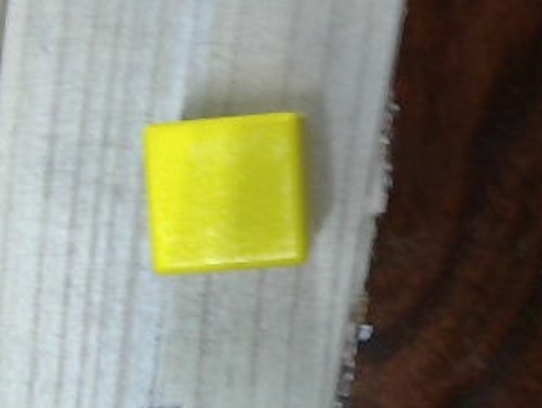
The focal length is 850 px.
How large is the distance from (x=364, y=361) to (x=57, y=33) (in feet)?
0.556

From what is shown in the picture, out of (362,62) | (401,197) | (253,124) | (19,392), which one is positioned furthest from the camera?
(19,392)

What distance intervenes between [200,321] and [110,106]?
8.6 cm

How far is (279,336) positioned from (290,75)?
0.319 feet

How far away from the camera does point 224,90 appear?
313 millimetres

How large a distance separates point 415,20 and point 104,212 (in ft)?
0.503

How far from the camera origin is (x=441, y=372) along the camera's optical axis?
233 mm

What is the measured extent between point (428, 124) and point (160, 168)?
8.8 cm

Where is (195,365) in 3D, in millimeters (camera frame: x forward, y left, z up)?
(329, 28, -60)

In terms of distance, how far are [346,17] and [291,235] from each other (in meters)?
0.089

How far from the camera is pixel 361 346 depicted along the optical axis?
232 millimetres

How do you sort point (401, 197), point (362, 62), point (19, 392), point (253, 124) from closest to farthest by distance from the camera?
point (401, 197) → point (253, 124) → point (362, 62) → point (19, 392)

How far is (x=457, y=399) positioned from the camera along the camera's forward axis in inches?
9.21

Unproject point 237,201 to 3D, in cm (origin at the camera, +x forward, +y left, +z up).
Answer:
(26.7, 1.0, 0.1)

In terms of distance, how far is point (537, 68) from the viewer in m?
0.219

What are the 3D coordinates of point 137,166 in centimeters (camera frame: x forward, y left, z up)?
(32.1, 4.9, 1.4)

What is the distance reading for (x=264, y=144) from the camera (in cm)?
26.4

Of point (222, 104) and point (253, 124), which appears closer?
point (253, 124)

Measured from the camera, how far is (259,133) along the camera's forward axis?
0.264 m

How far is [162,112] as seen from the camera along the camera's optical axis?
317 mm

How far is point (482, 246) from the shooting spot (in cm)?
22.7

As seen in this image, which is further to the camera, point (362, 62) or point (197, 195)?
point (362, 62)

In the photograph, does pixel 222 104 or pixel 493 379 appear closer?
pixel 493 379
